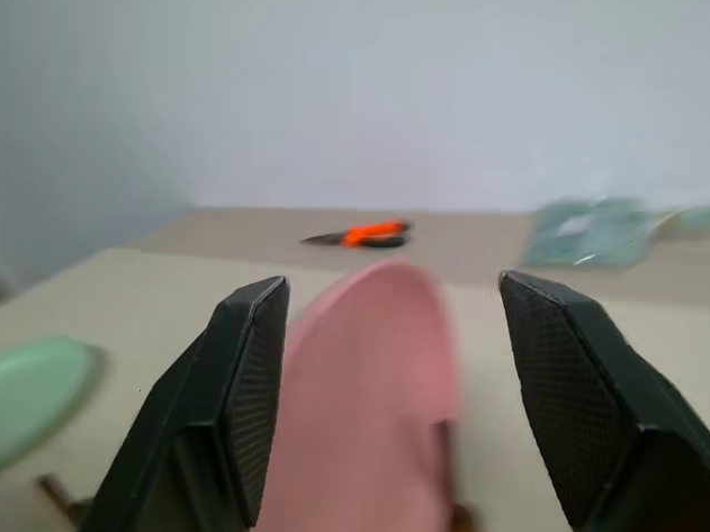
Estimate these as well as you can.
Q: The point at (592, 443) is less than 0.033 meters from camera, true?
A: No.
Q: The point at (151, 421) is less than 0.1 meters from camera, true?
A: Yes.
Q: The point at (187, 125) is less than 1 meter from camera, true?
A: Yes.
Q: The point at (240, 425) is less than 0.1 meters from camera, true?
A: Yes.
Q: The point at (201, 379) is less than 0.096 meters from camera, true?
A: Yes.
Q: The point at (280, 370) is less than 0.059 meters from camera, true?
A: No.
